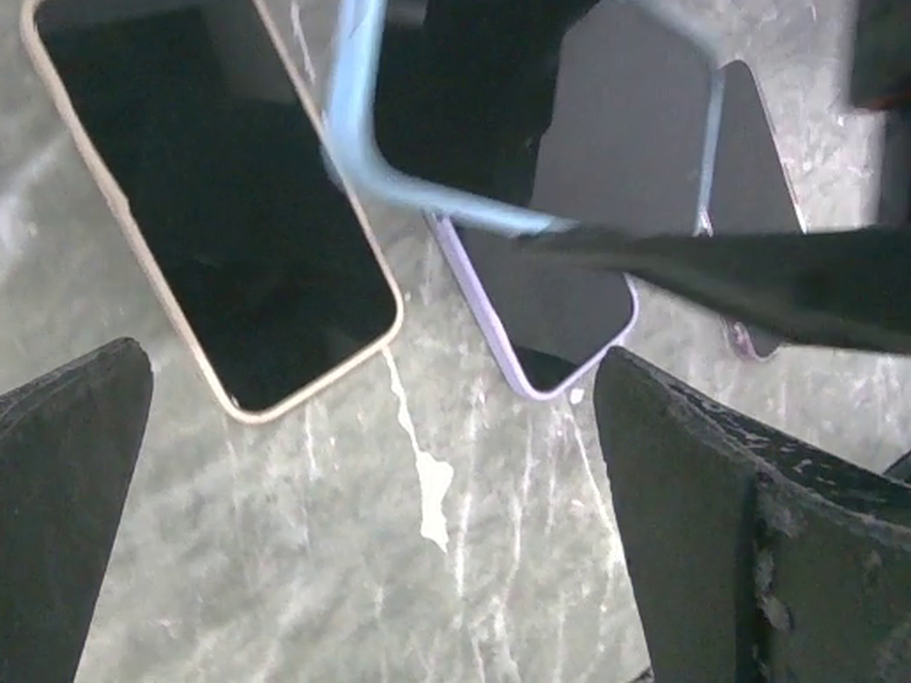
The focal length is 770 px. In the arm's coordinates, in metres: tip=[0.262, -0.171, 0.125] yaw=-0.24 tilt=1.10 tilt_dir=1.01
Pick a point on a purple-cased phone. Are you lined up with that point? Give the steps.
Purple-cased phone: at (460, 253)
Spot straight below the gripper: (197, 351)
Error right in the image ~ 0.101 m
Error up in the image ~ 0.039 m
Image right, in the arm's axes = (cos(yaw), sin(yaw)) = (cos(-0.24), sin(-0.24)) = (0.971, -0.238)
Image up, in the arm's axes = (-sin(yaw), cos(yaw)) = (0.238, 0.971)
Move = error right * image right + error up * image up = 0.101 * (0.971, -0.238) + 0.039 * (0.238, 0.971) = (0.107, 0.014) m
New position = tip + move = (0.262, -0.171) + (0.107, 0.014) = (0.369, -0.157) m
Length of the move = sqrt(0.107**2 + 0.014**2) = 0.108 m
Lined up (within 0.02 m)? 0.108 >= 0.02, so no
